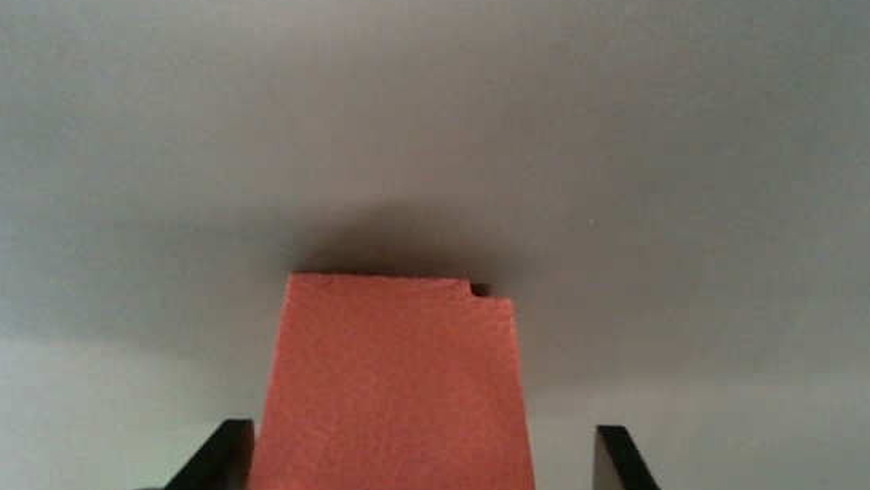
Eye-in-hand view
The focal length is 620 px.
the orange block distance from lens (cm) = 13
